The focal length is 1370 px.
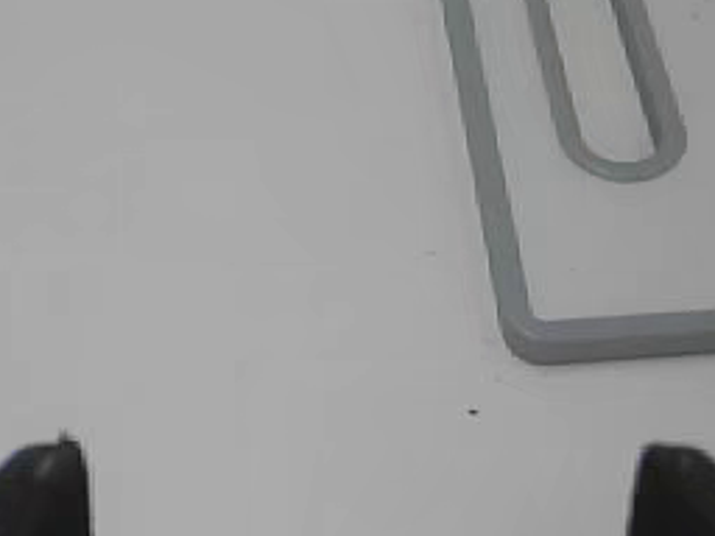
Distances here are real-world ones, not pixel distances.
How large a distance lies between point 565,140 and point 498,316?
6.9 cm

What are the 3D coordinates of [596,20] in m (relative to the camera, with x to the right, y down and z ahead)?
(0.082, -0.085, 0.470)

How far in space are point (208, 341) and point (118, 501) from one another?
54 millimetres

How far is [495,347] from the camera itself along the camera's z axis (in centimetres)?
39.6

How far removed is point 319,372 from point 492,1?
0.16 metres

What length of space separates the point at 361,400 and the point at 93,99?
0.480 ft

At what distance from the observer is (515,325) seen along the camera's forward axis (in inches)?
15.42

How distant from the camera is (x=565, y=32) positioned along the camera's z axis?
18.41 inches

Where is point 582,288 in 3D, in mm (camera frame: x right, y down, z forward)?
(65, 6, 400)

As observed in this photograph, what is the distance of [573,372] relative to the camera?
392 millimetres

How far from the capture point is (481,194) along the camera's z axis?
42.3 cm

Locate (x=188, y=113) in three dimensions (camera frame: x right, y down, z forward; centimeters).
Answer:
(-5.6, -5.1, 45.0)

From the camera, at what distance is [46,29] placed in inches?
18.67

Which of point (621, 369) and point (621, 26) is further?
point (621, 26)

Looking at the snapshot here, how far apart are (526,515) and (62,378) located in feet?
0.44

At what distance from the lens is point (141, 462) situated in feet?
1.23

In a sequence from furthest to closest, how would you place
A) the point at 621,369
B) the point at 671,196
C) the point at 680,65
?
the point at 680,65
the point at 671,196
the point at 621,369

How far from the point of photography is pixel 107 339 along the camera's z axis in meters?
0.40

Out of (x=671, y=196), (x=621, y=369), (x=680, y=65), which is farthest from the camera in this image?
(x=680, y=65)

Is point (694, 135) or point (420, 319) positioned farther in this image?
point (694, 135)

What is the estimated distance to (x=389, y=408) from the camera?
385 mm

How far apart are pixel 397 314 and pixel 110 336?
0.08 m
